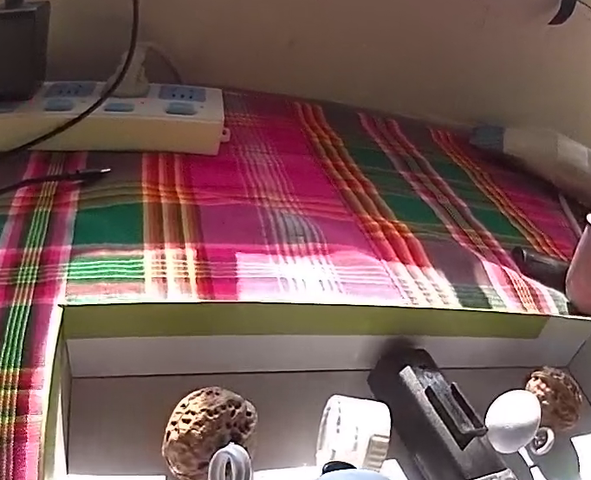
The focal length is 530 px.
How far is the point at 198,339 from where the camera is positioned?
183 mm

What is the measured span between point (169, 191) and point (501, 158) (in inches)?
13.05

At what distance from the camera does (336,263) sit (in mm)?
278

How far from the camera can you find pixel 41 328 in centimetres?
19.7

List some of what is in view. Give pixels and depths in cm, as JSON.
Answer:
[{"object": "white open box", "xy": [325, 339], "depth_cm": 19.7}, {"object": "white cap", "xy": [357, 432], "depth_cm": 15.5}, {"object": "charger", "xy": [16, 53], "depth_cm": 30.8}]

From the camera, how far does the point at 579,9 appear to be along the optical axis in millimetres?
491

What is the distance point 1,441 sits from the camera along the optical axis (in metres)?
0.152

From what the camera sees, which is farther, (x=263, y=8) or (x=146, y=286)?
(x=263, y=8)

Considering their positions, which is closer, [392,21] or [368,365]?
[368,365]

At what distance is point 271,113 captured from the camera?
45.4cm

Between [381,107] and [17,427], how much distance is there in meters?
0.452

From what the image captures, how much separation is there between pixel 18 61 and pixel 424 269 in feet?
0.970

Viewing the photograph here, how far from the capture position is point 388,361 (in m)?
0.195

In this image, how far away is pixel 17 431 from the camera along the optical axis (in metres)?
0.157

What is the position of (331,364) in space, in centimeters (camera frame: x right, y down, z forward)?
(1.4, 4.8, 20.4)

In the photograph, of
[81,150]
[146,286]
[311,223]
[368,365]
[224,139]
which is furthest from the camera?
[224,139]

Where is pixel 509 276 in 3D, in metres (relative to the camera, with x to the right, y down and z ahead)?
(0.130, 0.019, 0.309)

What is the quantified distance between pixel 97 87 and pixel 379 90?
270 mm
